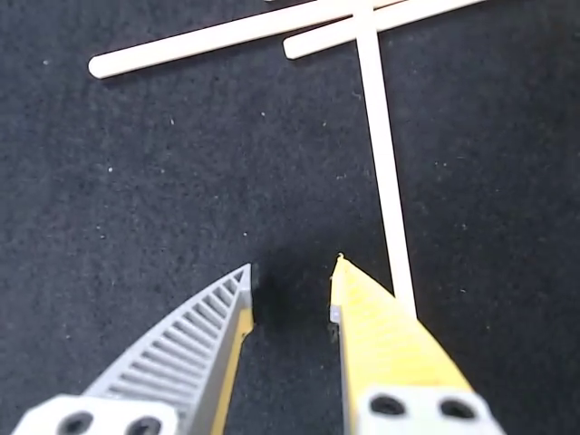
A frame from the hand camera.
Does the gap between the lens and the spot at 158,158 exceed 7 centimetres? Yes.
what's the real distance the black cloth at 135,181 to the spot at 321,298 6.7 centimetres.
In the actual world, the spot at 95,168 is how far from the spot at 158,158? 1.9 centimetres.
the depth at the spot at 321,298? 12.6 centimetres.
Let me know the depth of the spot at 42,43. 12.3 centimetres.
